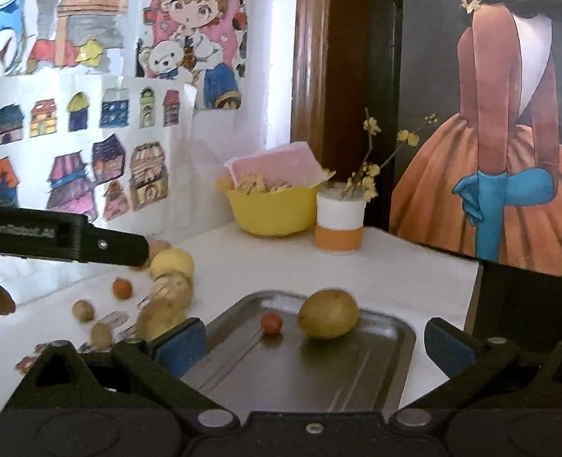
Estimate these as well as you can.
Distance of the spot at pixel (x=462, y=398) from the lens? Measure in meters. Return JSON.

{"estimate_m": 0.056}

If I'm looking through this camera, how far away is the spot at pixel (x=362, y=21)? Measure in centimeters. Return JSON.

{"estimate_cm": 71.7}

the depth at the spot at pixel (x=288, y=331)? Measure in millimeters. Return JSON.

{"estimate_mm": 359}

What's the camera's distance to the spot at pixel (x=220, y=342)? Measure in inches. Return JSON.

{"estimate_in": 13.3}

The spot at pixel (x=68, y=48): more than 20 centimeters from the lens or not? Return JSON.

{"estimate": true}

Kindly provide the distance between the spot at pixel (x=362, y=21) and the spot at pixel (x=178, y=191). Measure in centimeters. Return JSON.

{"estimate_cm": 60.7}

